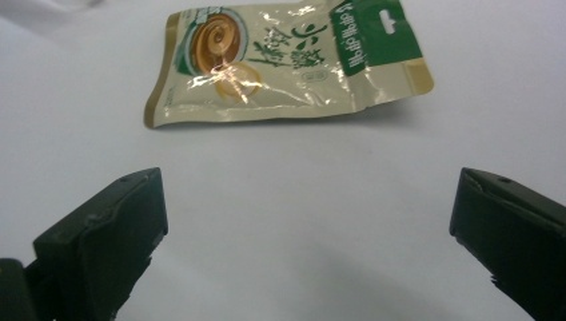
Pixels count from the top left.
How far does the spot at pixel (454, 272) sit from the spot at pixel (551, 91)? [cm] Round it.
16 centimetres
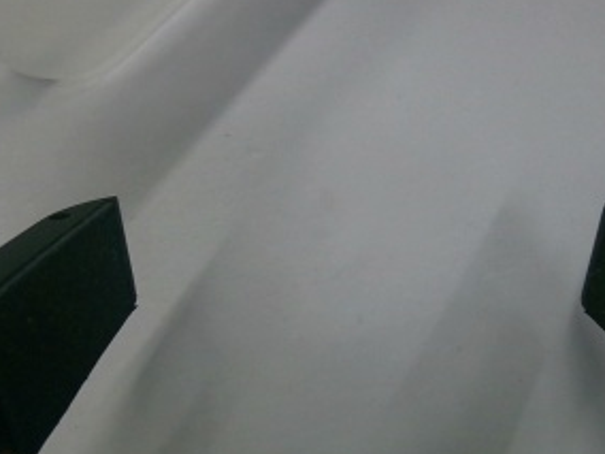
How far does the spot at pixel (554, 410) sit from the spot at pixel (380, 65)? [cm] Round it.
10 centimetres
